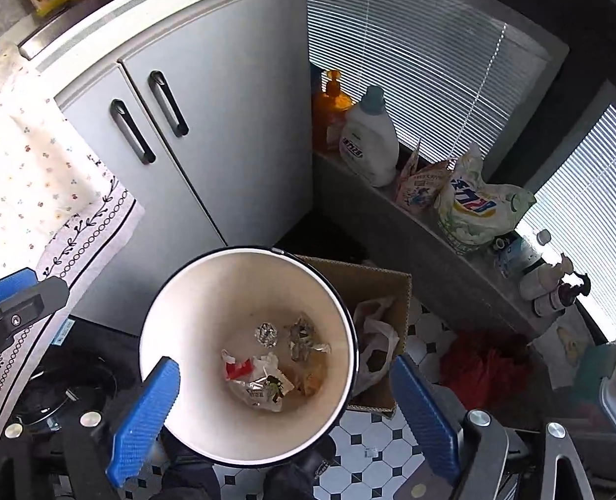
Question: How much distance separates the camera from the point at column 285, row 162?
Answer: The point at column 285, row 162 sits about 0.713 m away.

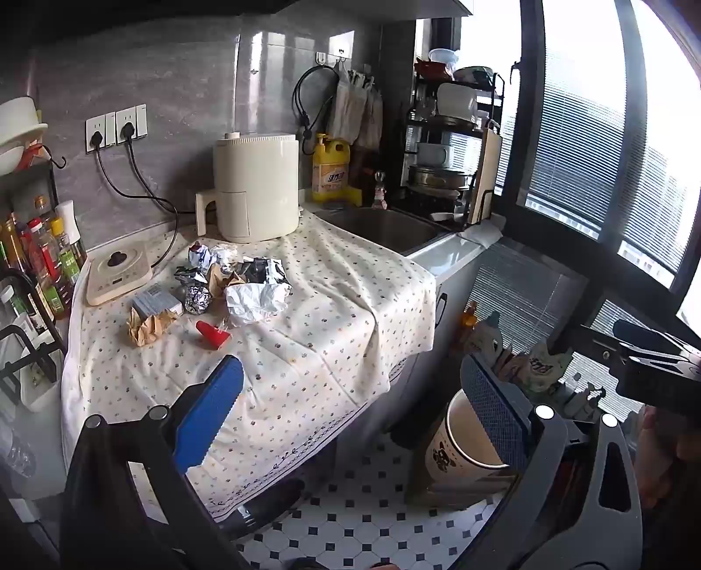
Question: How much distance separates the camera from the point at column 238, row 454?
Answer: The point at column 238, row 454 sits about 0.293 m away.

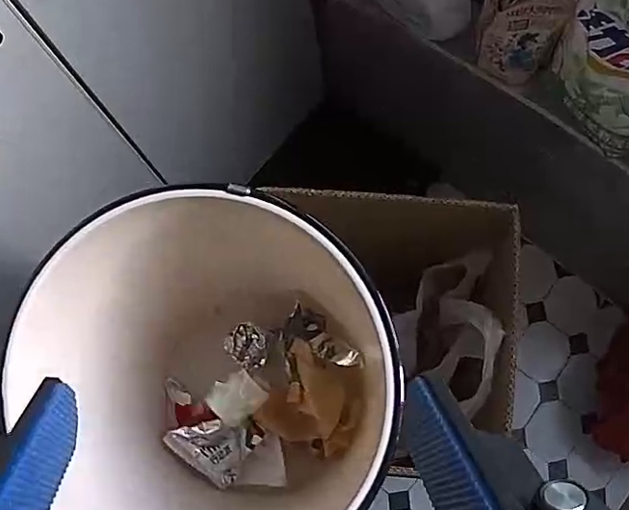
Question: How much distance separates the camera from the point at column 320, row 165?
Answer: The point at column 320, row 165 sits about 1.039 m away.

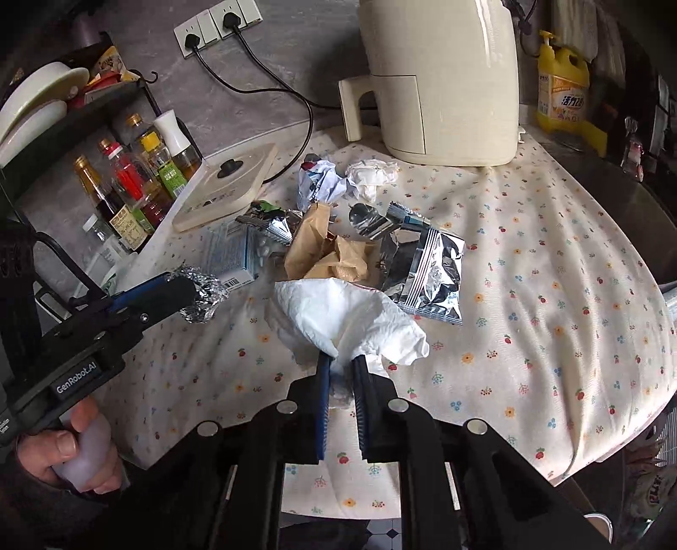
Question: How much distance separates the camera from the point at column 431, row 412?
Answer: The point at column 431, row 412 sits about 0.144 m away.

